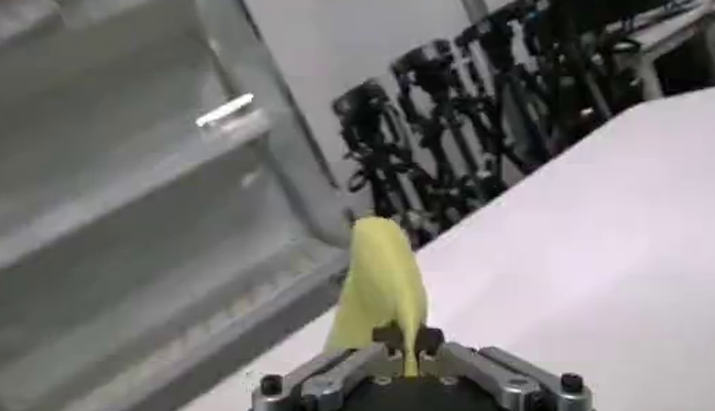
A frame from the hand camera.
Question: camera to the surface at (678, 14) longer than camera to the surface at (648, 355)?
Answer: Yes

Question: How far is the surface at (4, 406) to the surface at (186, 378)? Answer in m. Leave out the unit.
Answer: 0.42

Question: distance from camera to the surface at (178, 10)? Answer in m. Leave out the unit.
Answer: 1.14

